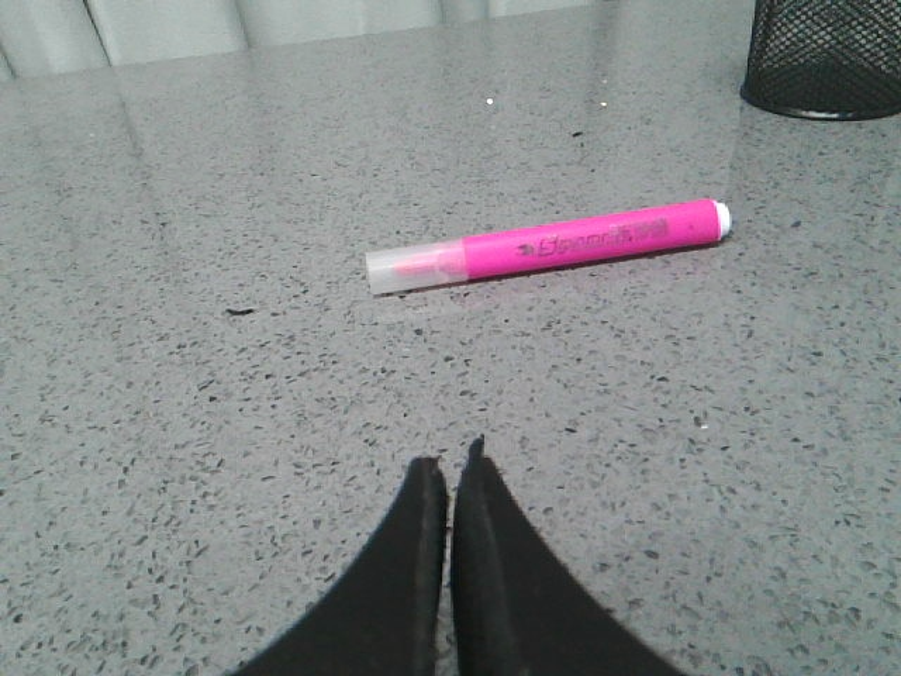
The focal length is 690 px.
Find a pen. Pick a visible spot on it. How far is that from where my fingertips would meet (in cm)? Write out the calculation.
Where the fingertips would meet: pixel (448, 507), depth ≈ 11.6 cm
Pen: pixel (701, 221), depth ≈ 24.8 cm
Ahead = object depth - fingertip depth = 24.8 - 11.6 = 13.2 cm
Right of the fingertips ≈ 8.9 cm
Down from the fingertips ≈ -6.4 cm
Distance = √(ahead² + right² + down²) = √(13.2² + 8.9² + (-6.4)²) = 17.2 cm
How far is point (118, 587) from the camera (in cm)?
16.0
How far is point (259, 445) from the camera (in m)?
0.193
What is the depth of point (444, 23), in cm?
56.6
